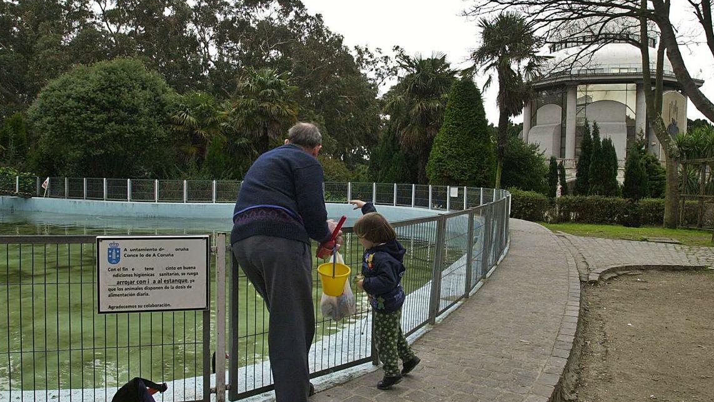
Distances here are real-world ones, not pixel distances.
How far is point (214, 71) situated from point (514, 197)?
2797 centimetres

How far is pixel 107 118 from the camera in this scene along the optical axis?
28.9 metres

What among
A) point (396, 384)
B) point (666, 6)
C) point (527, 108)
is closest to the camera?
point (396, 384)

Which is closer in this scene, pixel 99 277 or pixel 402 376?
pixel 99 277

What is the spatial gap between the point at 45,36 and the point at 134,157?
15475mm

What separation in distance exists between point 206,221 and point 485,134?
46.6ft

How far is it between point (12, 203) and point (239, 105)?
42.2 ft

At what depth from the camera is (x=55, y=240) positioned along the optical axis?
3187mm

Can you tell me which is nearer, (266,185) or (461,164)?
(266,185)

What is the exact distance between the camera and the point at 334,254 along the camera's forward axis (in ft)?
11.4

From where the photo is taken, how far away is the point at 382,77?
163 ft

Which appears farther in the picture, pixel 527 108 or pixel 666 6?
pixel 527 108

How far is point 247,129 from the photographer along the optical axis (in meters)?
30.2

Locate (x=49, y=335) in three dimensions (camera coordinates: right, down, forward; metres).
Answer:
(-3.46, 1.50, 6.17)

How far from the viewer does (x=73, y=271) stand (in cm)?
355

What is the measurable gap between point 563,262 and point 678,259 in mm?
3058

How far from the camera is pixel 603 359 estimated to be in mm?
5513

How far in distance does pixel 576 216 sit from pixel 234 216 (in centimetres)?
2352

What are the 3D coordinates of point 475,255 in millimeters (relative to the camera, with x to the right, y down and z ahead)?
(1680, 777, 7876)

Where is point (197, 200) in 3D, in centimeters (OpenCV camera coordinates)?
(-825, -2, 2846)

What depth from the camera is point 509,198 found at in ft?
46.4

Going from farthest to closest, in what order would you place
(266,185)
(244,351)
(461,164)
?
(461,164) → (244,351) → (266,185)

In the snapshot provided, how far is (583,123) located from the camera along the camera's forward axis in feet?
151
